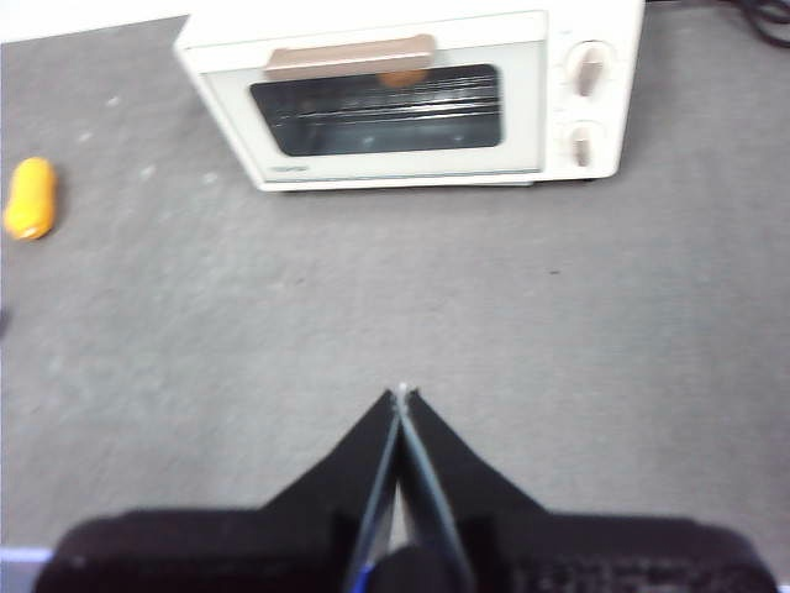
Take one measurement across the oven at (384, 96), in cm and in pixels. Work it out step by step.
True size ≈ 36.7 cm
Edge pixels: (200, 96), (628, 96)
Apparent size = 628 − 200 = 428 px
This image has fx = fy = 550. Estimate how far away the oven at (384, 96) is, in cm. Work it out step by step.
Distance from the camera = focal length × true size ÷ apparent size = 550 × 36.7 ÷ 428 = 47.2 cm
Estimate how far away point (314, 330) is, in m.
0.527
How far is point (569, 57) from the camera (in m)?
0.421
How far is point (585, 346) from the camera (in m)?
0.469
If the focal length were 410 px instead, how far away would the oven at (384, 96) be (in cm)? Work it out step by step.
Distance from the camera = focal length × true size ÷ apparent size = 410 × 36.7 ÷ 428 = 35.2 cm
